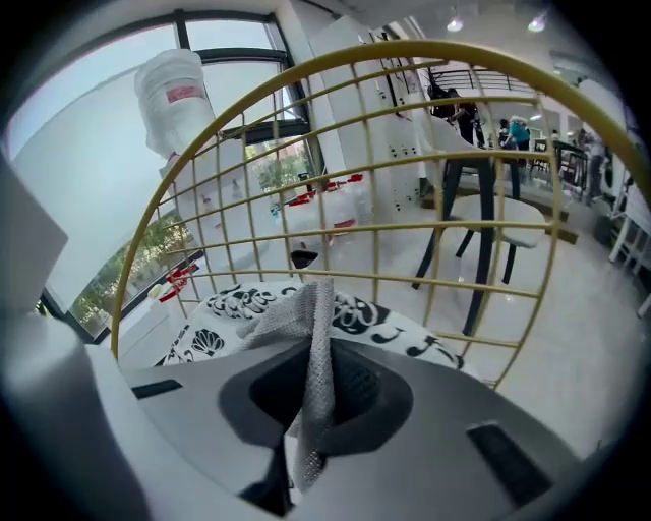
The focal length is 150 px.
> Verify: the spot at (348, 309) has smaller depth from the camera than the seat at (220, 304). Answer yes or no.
yes
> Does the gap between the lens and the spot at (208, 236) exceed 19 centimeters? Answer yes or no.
yes
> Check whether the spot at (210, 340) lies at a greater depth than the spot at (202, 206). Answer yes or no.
no
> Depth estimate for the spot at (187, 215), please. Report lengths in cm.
about 39.3 centimeters
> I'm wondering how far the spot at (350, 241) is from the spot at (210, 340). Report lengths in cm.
about 109.5 centimeters
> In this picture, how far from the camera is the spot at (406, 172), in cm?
about 120.3 centimeters
